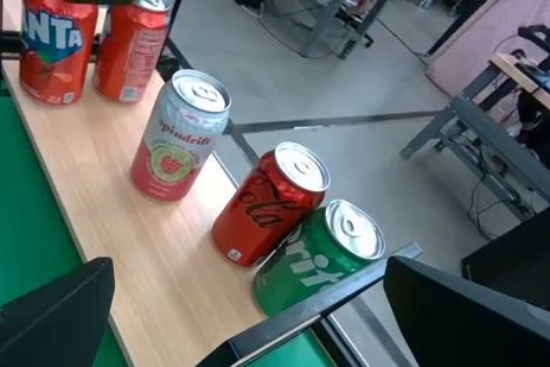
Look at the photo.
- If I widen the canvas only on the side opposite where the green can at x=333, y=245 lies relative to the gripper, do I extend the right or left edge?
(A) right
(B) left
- B
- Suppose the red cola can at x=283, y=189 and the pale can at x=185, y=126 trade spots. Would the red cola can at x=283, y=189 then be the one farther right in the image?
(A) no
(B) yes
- A
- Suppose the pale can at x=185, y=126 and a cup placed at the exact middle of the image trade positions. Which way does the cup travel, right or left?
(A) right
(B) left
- B
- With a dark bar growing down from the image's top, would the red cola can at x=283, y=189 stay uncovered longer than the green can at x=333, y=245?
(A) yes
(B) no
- B
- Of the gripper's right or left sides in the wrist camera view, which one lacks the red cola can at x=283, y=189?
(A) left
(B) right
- A
